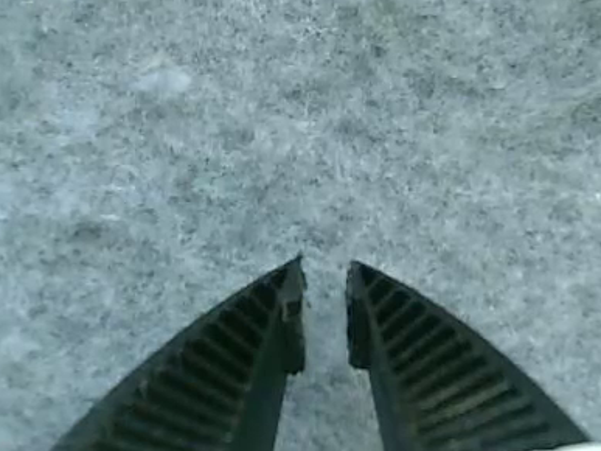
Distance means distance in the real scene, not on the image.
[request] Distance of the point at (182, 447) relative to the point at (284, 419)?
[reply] 2.1 inches
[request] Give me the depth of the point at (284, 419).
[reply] 5.4 inches
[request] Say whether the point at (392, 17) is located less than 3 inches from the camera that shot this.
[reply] No
